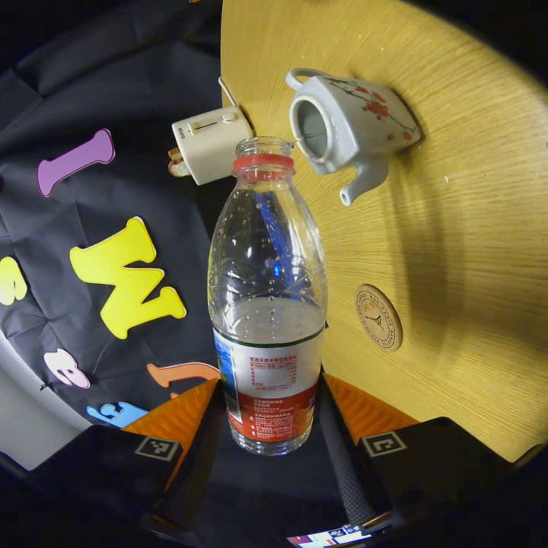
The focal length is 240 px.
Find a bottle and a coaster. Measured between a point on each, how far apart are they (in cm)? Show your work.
Bottle: pixel (266, 304), depth ≈ 9.6 cm
Coaster: pixel (378, 317), depth ≈ 31.6 cm
Offset in the image plane ≈ 15.9 cm
Depth offset = 31.6 - 9.6 = 22.0 cm
Distance = √(offset in the image plane² + depth offset²) = √(15.9² + 22.0²) = 27.1 cm
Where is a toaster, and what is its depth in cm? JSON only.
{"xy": [210, 141], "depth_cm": 38.2}
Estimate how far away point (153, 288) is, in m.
0.639
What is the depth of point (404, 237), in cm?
20.6
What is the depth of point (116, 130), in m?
0.505
